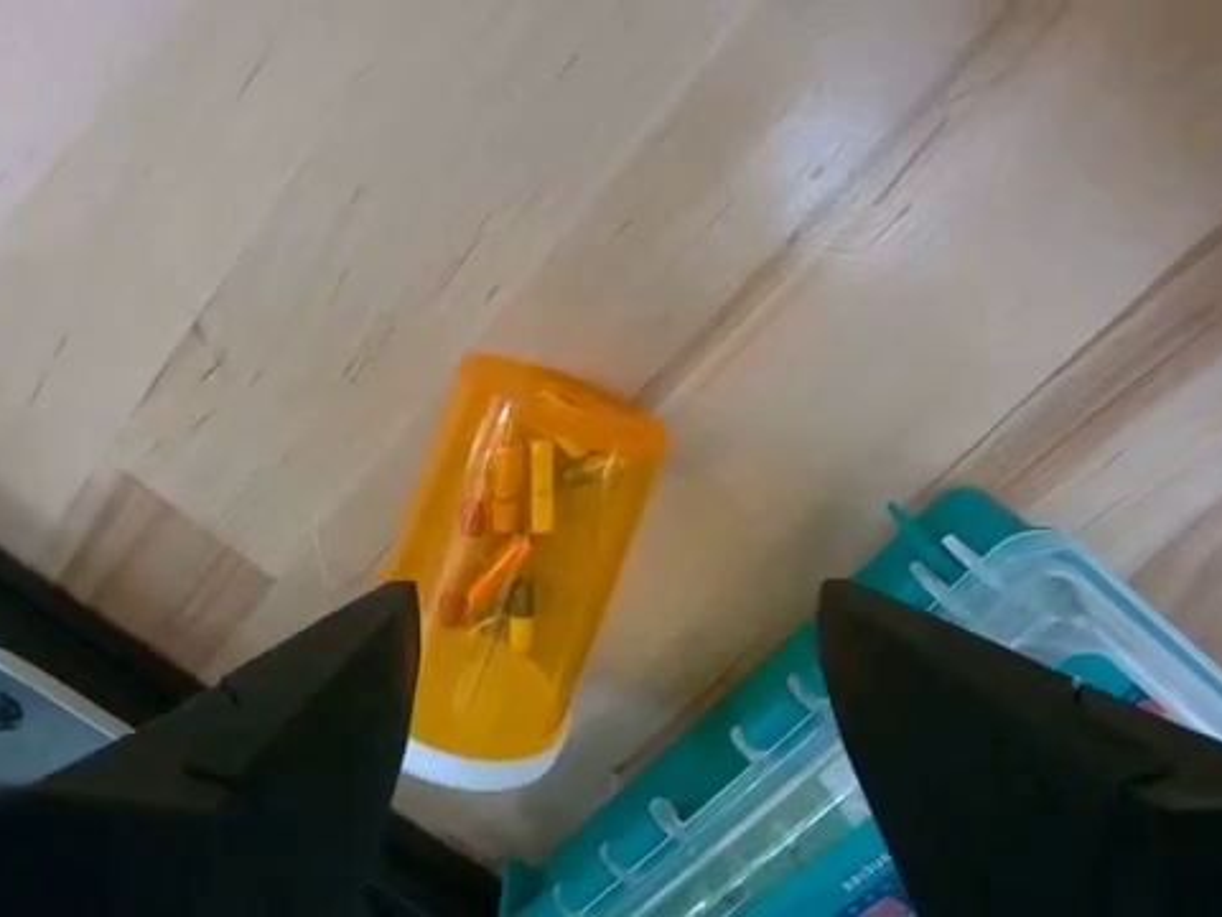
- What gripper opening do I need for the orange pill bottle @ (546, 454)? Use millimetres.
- 42 millimetres
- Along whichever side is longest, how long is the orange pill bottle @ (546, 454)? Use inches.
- 2.9 inches
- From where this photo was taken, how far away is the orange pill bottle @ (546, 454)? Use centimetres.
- 15.3 centimetres
